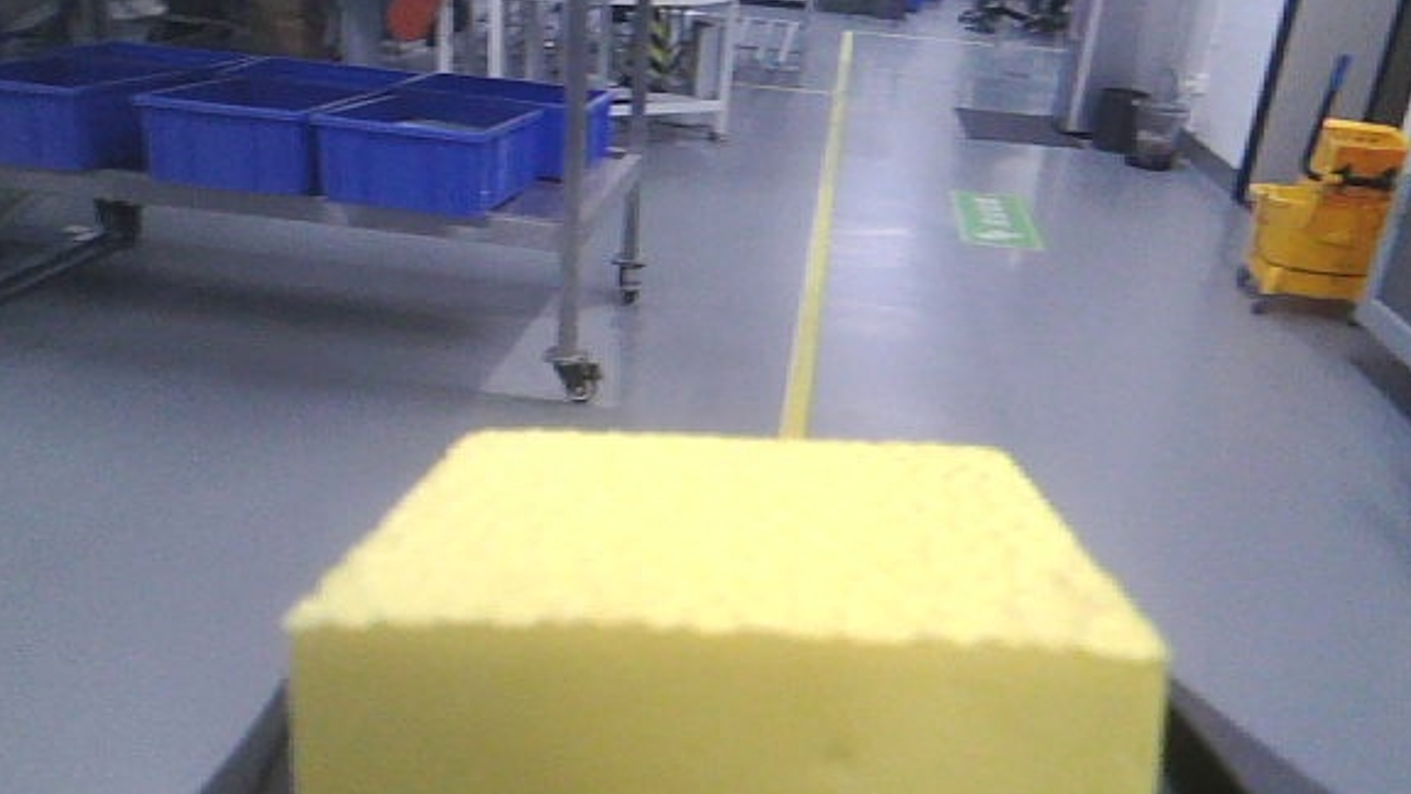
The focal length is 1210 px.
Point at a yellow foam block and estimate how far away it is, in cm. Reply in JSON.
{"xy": [736, 736], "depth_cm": 7.2}
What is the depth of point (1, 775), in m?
1.461
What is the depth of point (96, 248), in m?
3.212
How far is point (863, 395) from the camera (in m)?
2.762
